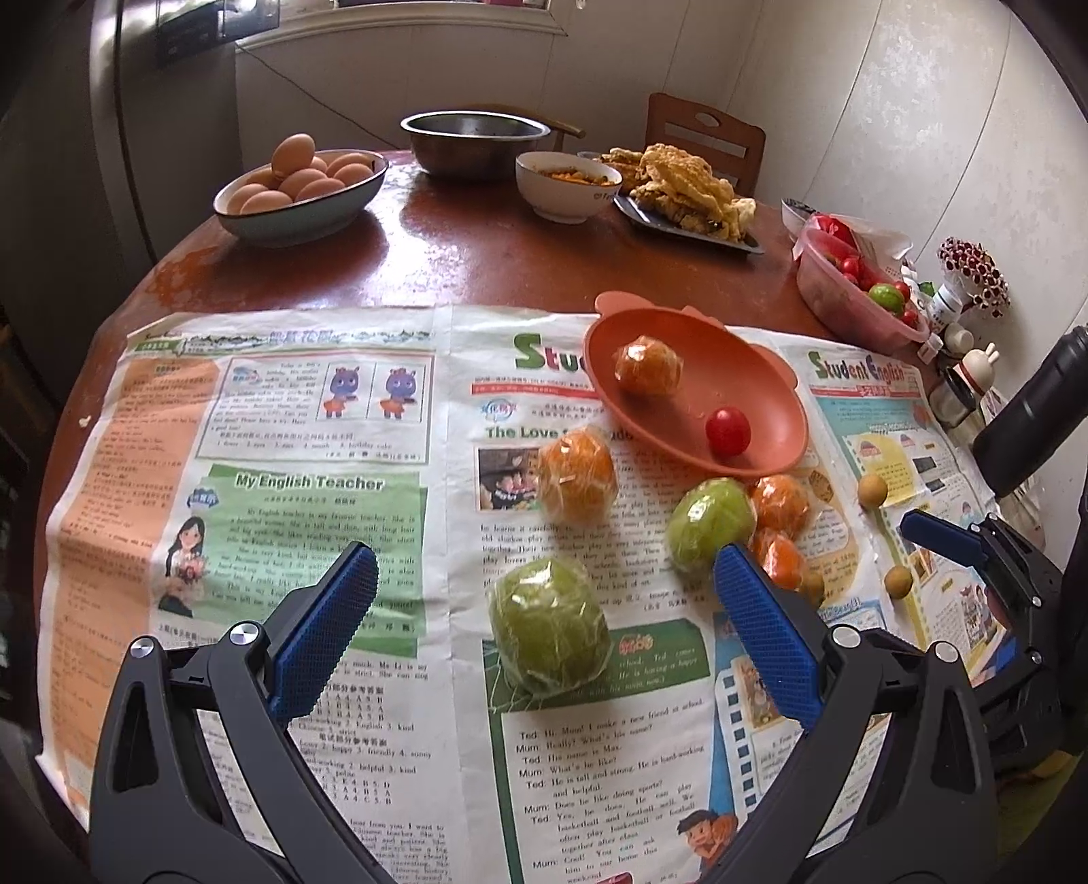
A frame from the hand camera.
Input: Perspective aside, which is smaller, the plastic-wrapped green fruit near (549,627) or the red cherry tomato near (727,428)?
Output: the red cherry tomato
Input: In relation to the plastic-wrapped green fruit near (549,627), is the red cherry tomato near (727,428) right or left in the image?
Output: right
Input: What displacement of the plastic-wrapped orange near (576,483), in camera-frame left/right, up/down and forward/back, would make it coincide with the red cherry tomato near (727,428)?
Output: right 9.3 cm; up 2.4 cm; forward 5.4 cm
Input: Is a finger opening of 6 cm wide enough for the plastic-wrapped orange near (576,483)? Write 1 for yes and 0 for no.
Output: 1
Input: Toward the red cherry tomato near (727,428) in the image: is the steel bowl near (470,145) moved up or down?
Output: down
